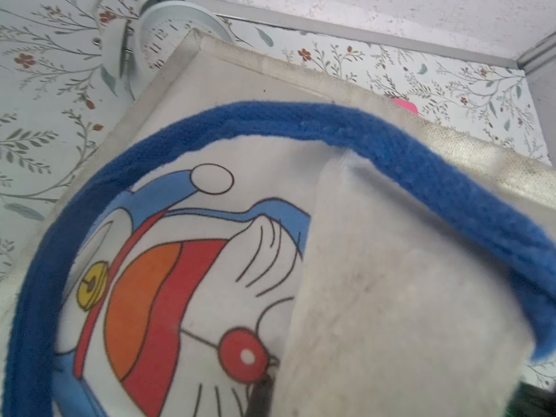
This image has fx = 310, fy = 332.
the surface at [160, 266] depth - 12.5 cm
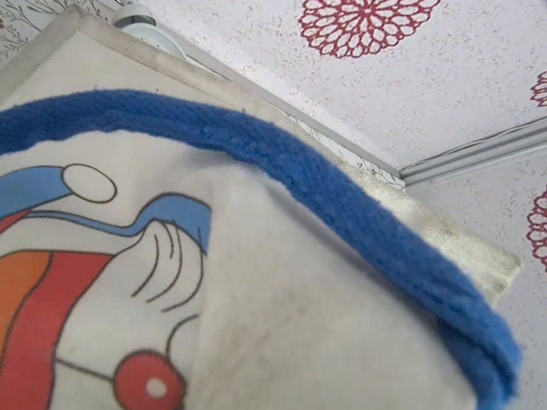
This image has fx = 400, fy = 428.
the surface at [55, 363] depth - 10.6 cm
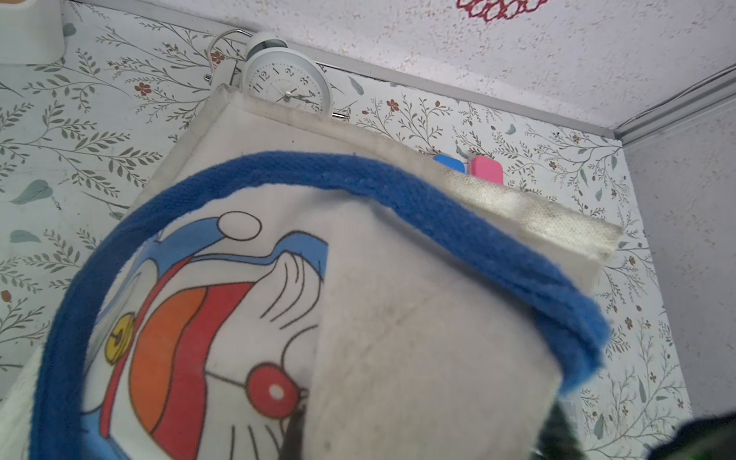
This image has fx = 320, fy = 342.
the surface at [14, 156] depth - 24.0 cm
